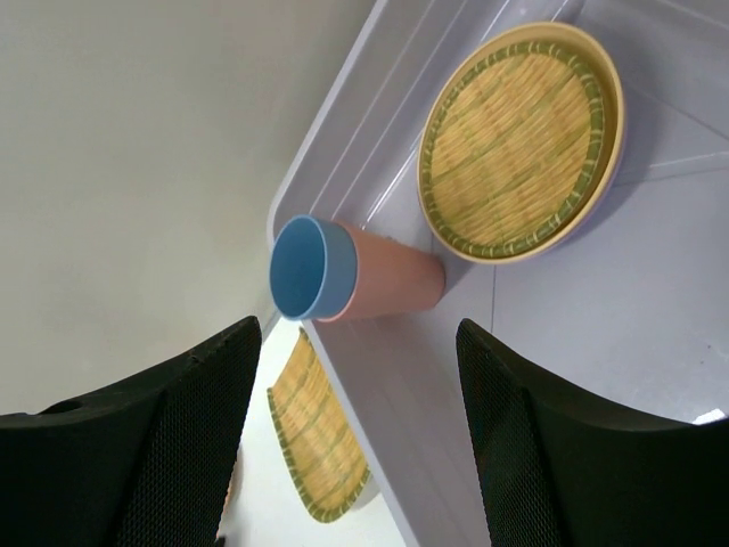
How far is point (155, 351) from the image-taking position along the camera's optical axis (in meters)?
0.656

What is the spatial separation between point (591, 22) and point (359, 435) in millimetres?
387

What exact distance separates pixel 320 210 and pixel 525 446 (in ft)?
1.507

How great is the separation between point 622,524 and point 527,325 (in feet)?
1.120

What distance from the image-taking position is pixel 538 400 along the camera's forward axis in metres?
0.081

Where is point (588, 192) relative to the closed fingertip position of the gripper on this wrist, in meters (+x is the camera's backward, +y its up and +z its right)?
(-0.162, 0.074, 0.156)

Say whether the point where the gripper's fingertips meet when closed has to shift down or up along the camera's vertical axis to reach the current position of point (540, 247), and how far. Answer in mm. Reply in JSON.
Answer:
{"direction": "up", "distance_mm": 36}

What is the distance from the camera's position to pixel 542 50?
35.0 cm

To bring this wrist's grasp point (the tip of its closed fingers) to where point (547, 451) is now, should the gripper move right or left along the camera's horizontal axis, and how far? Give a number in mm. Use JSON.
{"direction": "right", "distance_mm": 33}

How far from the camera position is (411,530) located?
31.7 cm

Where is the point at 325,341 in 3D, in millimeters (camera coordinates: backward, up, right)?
(-415, -66, -46)

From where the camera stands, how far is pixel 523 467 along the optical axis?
0.268ft

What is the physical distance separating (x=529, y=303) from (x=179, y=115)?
365 millimetres

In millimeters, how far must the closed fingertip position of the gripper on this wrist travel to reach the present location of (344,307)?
216

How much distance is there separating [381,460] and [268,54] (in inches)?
14.76

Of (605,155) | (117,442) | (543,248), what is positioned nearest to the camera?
(117,442)

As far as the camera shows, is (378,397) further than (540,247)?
Yes

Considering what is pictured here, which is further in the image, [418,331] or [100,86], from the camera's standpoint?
[418,331]

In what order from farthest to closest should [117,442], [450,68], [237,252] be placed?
[237,252], [450,68], [117,442]

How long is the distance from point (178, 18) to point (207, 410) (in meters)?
0.375

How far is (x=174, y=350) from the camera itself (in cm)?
67.5

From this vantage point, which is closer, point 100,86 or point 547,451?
point 547,451

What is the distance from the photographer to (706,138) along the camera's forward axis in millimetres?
296

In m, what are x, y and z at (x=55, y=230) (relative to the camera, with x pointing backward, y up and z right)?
(-0.447, 0.040, -0.323)

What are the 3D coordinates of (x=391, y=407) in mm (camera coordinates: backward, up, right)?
(-390, -120, 15)

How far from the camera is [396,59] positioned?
16.72 inches

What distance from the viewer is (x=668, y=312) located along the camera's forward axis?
0.997 feet
